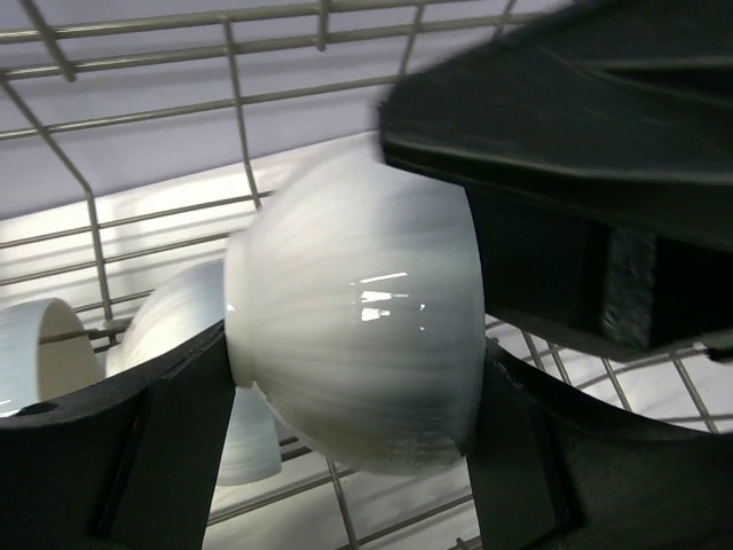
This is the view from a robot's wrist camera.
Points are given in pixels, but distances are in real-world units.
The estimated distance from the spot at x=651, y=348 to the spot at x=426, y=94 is 3.5 inches.
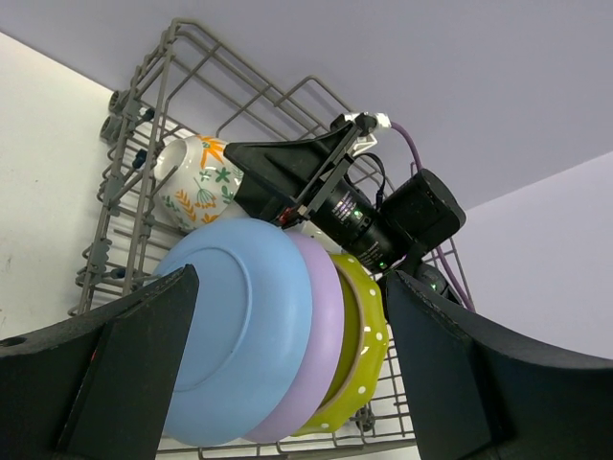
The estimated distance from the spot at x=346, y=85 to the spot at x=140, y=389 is 19.9 inches.
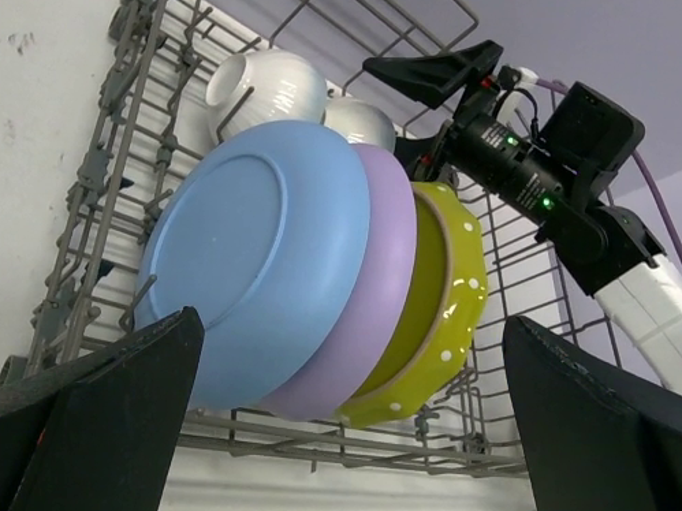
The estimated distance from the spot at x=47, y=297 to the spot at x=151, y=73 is 9.5 inches.
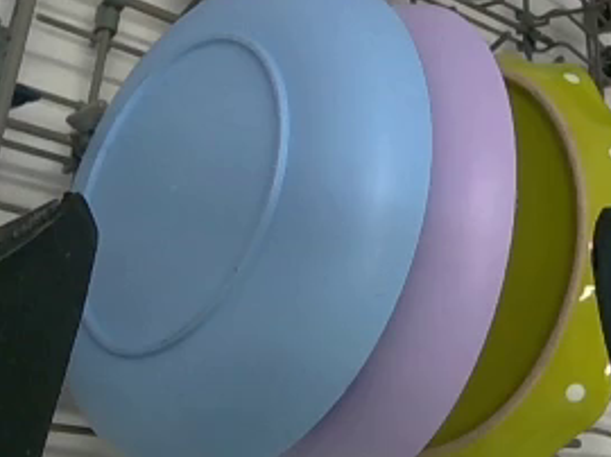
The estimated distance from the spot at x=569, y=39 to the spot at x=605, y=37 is 2.1 inches.
